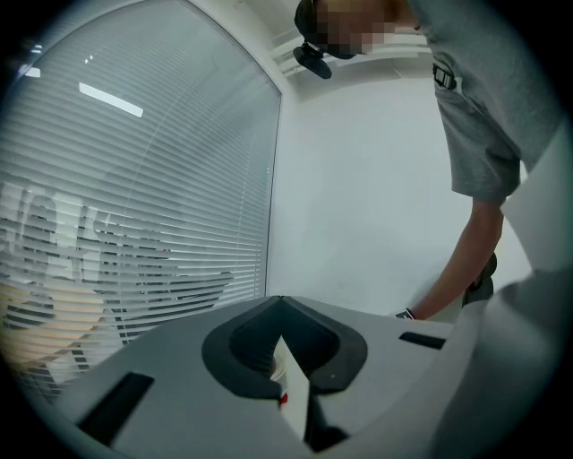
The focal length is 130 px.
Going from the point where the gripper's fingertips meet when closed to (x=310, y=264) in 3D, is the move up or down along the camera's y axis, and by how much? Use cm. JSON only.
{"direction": "down", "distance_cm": 12.8}

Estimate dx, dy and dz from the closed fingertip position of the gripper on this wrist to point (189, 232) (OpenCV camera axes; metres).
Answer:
(-0.300, -0.041, 0.248)

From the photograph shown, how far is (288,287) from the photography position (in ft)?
2.291

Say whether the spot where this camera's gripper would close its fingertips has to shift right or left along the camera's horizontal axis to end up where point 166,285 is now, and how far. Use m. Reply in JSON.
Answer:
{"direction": "left", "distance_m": 0.341}

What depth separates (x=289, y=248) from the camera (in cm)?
72.3

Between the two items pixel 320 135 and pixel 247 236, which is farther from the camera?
pixel 320 135

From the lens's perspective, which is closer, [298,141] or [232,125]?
[232,125]

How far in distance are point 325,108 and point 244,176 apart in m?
0.782

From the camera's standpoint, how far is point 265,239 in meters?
0.674

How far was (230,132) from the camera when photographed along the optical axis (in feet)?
1.540

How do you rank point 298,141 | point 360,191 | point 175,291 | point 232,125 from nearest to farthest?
point 175,291
point 232,125
point 360,191
point 298,141

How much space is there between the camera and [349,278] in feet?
1.948

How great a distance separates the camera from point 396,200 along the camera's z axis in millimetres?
541

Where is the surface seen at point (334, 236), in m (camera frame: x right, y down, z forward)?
(0.237, 0.038, 0.644)

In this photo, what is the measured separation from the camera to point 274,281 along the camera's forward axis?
2.361 ft

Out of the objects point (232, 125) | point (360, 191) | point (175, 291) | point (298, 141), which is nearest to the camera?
point (175, 291)

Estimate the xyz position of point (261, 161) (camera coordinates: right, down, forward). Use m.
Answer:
(-0.125, -0.343, 0.647)

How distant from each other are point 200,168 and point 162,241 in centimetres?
25.6

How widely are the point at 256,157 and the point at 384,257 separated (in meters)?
0.778

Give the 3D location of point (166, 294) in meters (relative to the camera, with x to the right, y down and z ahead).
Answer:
(-0.334, 0.185, 0.284)

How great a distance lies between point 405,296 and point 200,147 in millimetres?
1045

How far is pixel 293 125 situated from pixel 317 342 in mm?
1094

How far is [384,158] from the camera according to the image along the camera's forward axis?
1.883ft

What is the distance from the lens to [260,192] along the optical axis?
0.644 meters

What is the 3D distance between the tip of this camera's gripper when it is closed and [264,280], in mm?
593

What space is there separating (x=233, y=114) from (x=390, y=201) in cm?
82.8

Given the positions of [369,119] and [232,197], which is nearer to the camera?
[232,197]
